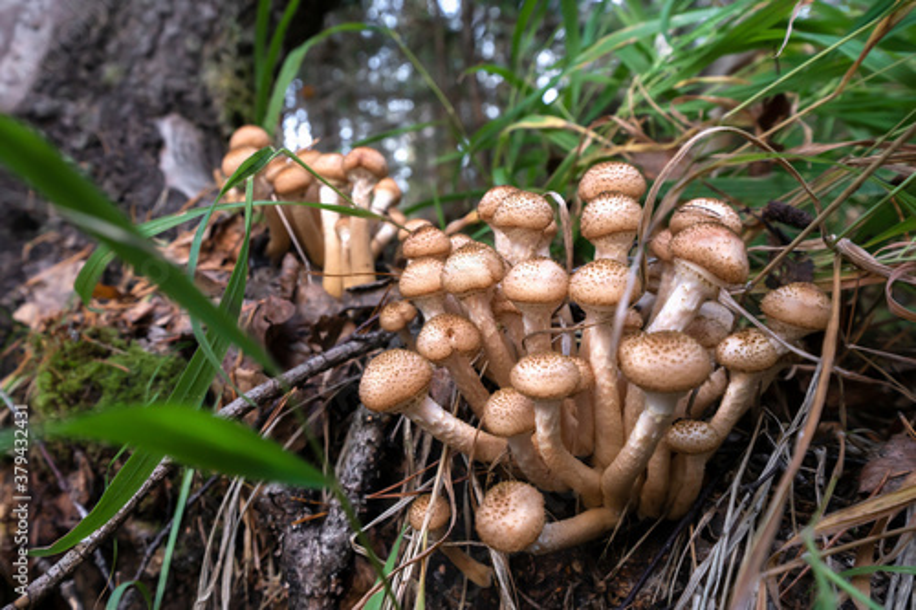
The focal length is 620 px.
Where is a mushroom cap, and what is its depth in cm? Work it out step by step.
Pixel: (664, 361)
Edge pixels: (618, 354), (711, 369)
Size in the image = √((711 − 618)² + (369 − 354)²) = 94 px
Physical size ≈ 2.6 cm
Distance from the camera = focal length × physical size / size in the image = 620 × 2.6 / 94 = 17.1 cm
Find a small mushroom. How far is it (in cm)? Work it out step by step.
Pixel: (416, 403)
Edge pixels: (369, 363), (495, 458)
Size in the image = √((495 − 369)² + (458 − 363)²) = 158 px
Physical size ≈ 5.0 cm
Distance from the camera = focal length × physical size / size in the image = 620 × 5.0 / 158 = 19.6 cm
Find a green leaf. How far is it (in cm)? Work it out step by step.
Pixel: (191, 440)
Edge pixels: (4, 436), (323, 477)
Size in the image = √((323 − 4)² + (477 − 436)²) = 322 px
Physical size ≈ 5.9 cm
Distance from the camera = focal length × physical size / size in the image = 620 × 5.9 / 322 = 11.4 cm
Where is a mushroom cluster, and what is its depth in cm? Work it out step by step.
Pixel: (590, 378)
Edge pixels: (359, 389), (828, 315)
Size in the image = √((828 − 359)² + (389 − 315)²) = 475 px
Physical size ≈ 15.7 cm
Distance from the camera = focal length × physical size / size in the image = 620 × 15.7 / 475 = 20.5 cm
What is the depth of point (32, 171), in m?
0.101
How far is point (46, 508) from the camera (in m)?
0.277
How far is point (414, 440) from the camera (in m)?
0.248
